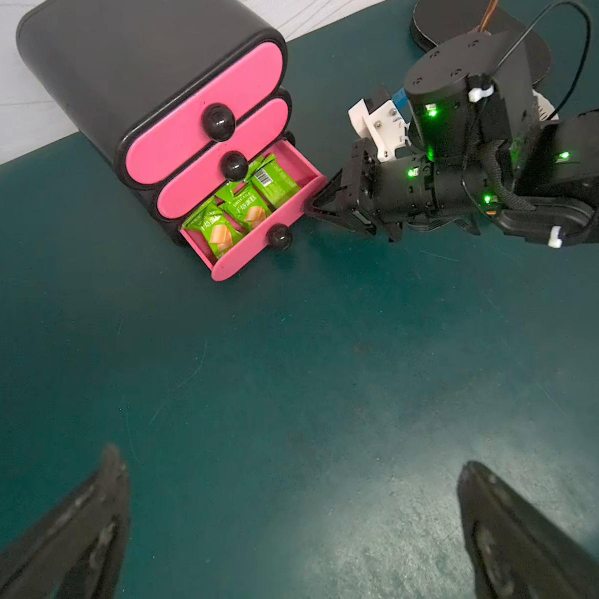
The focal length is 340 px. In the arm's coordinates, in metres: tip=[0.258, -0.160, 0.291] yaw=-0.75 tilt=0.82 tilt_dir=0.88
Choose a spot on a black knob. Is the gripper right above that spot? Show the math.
Black knob: at (279, 236)
Going straight down, the gripper lands at: (315, 437)
Gap right in the image ~ -0.035 m
Gap up in the image ~ 0.206 m
Image right, in the arm's axes = (cos(yaw), sin(yaw)) = (cos(-0.75), sin(-0.75)) = (0.732, -0.682)
Image up, in the arm's axes = (-sin(yaw), cos(yaw)) = (0.682, 0.732)
Move = gap right * image right + gap up * image up = -0.035 * (0.732, -0.682) + 0.206 * (0.682, 0.732) = (0.115, 0.175) m
New position = tip + move = (0.258, -0.160) + (0.115, 0.175) = (0.373, 0.015) m
Distance to move = sqrt(0.115**2 + 0.175**2) = 0.209 m
Lined up (within 0.02 m)? 0.209 >= 0.02, so no
